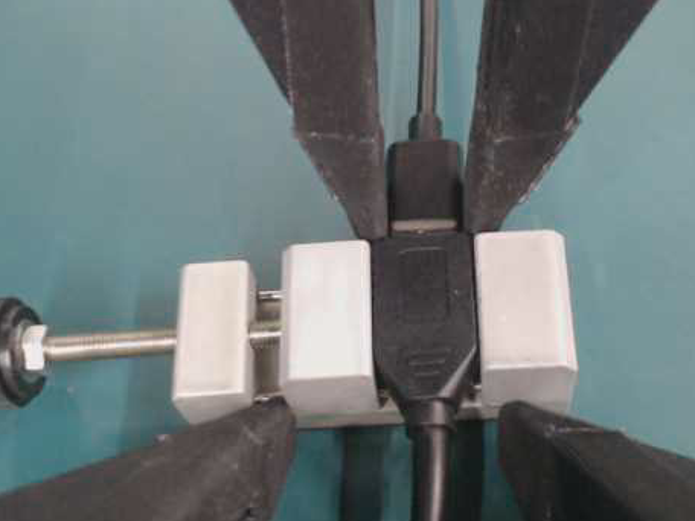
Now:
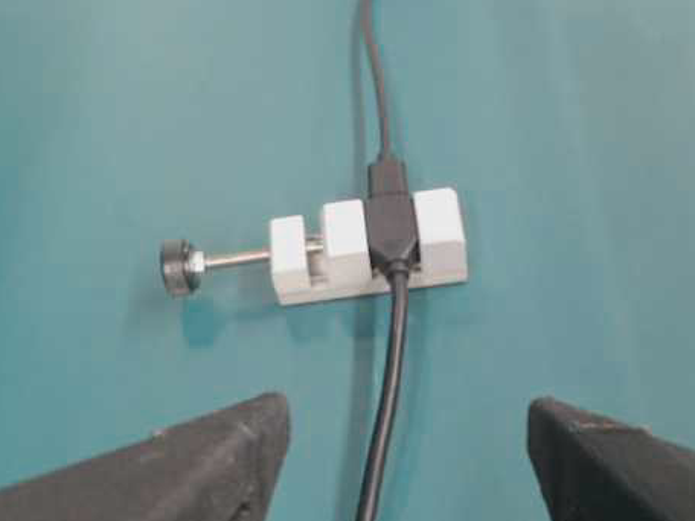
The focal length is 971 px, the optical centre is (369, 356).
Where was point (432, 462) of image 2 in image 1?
out of view
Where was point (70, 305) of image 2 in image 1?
out of view
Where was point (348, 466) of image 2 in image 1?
out of view
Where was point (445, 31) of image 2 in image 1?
out of view
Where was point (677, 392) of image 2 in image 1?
out of view
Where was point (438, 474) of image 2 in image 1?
out of view
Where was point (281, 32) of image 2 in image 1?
out of view
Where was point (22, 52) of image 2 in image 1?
out of view
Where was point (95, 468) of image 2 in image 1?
on the gripper
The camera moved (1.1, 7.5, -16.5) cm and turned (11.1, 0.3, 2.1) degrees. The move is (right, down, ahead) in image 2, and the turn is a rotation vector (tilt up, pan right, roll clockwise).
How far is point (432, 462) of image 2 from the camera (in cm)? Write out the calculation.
Match in image 1: out of view, so can't triangulate
Estimated depth ~ 30.5 cm
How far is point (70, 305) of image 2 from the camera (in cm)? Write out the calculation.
Match in image 1: out of view, so can't triangulate
Estimated depth ~ 35.8 cm
